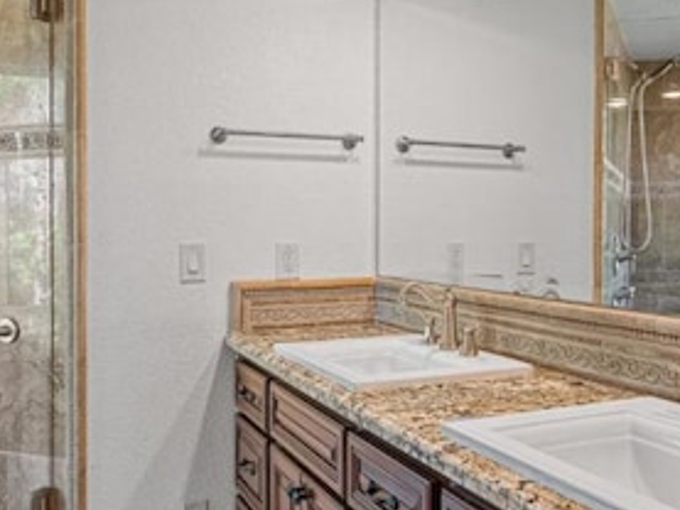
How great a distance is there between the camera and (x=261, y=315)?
8.14 ft

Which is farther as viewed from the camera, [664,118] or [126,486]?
[126,486]

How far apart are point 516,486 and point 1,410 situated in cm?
188

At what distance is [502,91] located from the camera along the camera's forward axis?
7.25ft

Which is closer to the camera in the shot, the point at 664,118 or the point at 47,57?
the point at 664,118

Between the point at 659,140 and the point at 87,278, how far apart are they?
5.37 feet

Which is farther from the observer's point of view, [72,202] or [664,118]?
[72,202]

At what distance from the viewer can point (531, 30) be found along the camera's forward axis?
2097 millimetres

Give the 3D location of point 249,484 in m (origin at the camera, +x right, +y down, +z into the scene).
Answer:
(-0.27, 0.69, 2.31)

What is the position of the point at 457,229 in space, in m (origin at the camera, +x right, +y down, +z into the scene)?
(0.37, -0.08, 2.34)

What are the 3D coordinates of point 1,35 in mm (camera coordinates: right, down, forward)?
(-1058, -690, 2378)

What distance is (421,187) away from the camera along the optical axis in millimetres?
2495

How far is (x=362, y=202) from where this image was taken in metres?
2.65

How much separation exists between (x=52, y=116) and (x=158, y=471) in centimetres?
116

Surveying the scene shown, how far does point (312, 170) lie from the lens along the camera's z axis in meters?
2.57

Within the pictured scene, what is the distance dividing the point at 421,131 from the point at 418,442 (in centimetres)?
143

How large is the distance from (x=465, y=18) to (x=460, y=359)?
1130 mm

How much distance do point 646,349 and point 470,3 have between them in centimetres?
133

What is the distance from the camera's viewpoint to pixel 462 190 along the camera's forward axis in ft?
7.66

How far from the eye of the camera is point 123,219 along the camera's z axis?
2.34 meters

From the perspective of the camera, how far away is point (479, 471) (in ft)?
3.62
